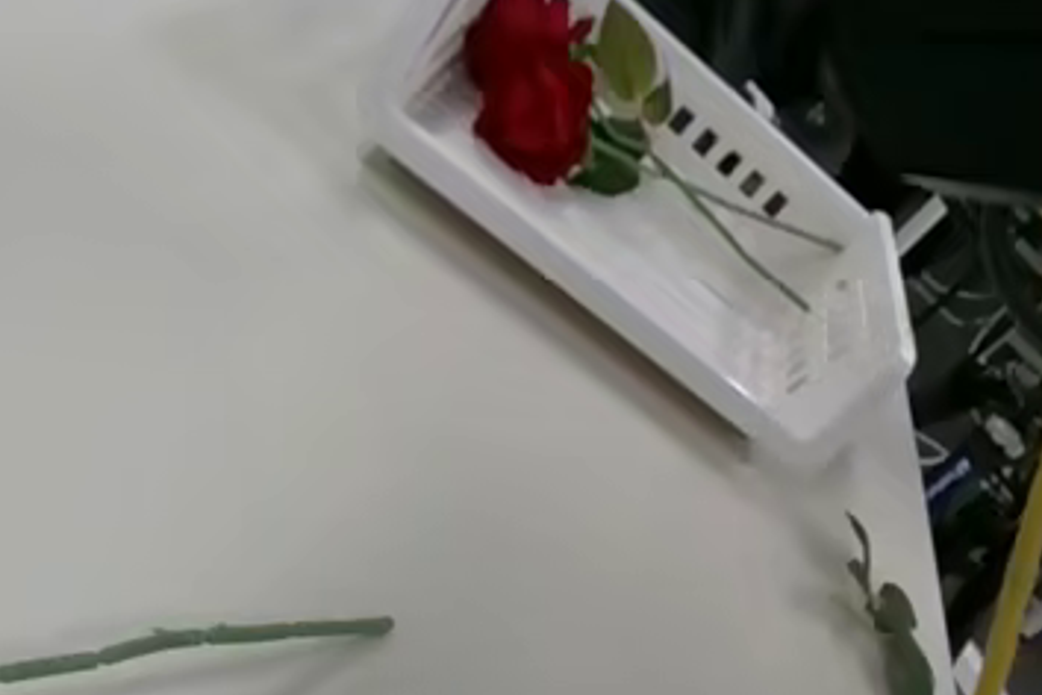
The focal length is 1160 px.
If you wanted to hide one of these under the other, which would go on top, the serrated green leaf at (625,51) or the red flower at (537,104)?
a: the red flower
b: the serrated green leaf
a
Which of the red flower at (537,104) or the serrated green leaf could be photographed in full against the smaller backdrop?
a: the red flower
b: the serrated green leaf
b
